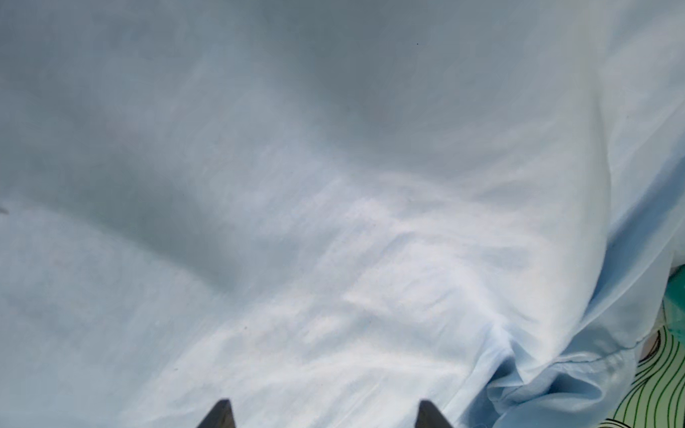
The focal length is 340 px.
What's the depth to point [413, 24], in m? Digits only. 0.105
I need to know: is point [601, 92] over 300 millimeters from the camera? Nope.
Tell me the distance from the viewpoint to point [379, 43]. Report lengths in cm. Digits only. 10.3
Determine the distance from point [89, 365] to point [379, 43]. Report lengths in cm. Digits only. 13.5
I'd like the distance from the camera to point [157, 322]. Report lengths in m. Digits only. 0.113
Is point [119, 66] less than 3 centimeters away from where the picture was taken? Nope.
